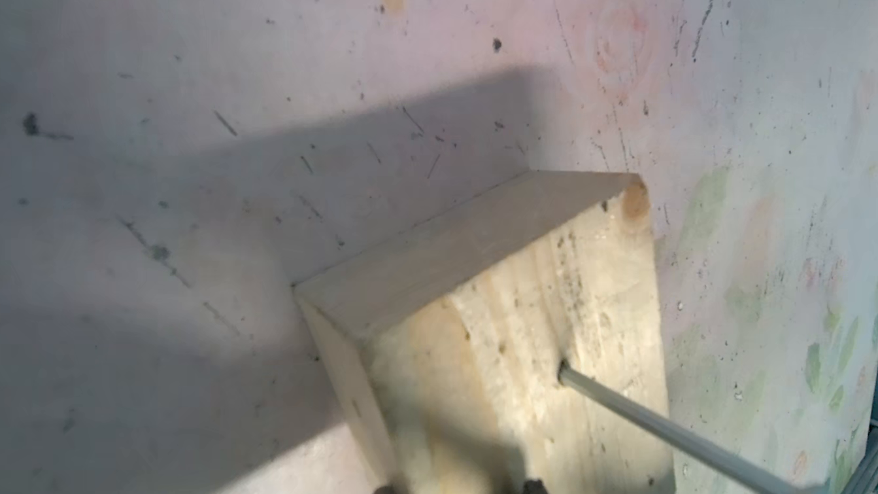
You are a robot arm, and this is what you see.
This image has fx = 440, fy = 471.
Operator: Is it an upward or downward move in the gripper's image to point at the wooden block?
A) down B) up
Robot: B
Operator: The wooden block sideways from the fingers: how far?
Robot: Left by 0.002 m.
